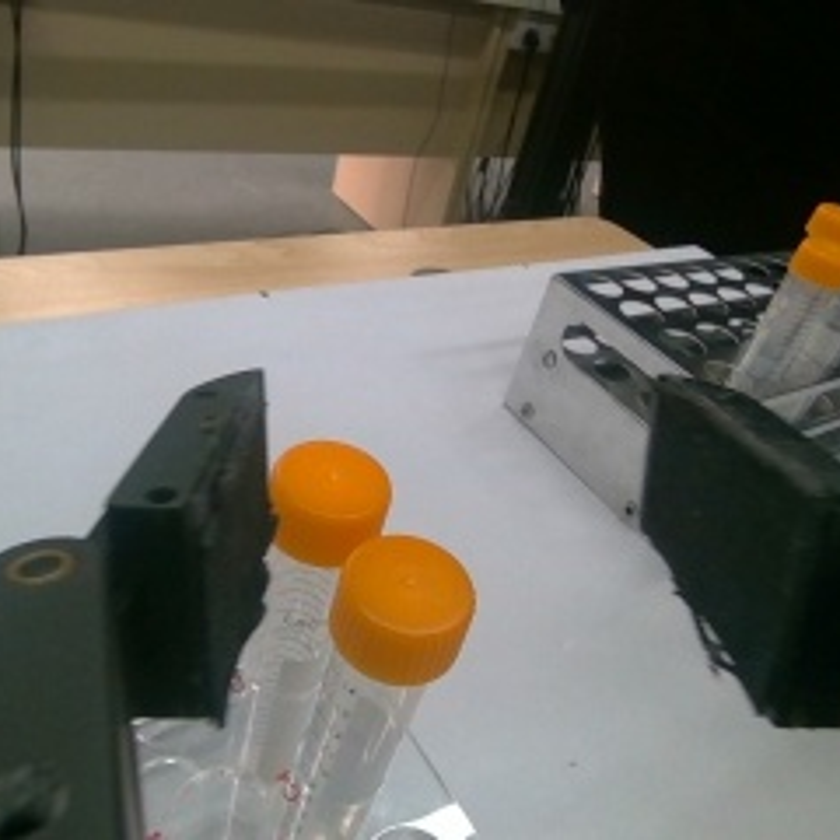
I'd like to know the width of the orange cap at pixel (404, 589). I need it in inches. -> 0.8
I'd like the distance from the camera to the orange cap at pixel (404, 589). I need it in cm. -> 11.2
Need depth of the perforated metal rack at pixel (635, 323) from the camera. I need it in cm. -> 31.5
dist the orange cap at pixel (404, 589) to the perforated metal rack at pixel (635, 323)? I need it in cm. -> 23.7
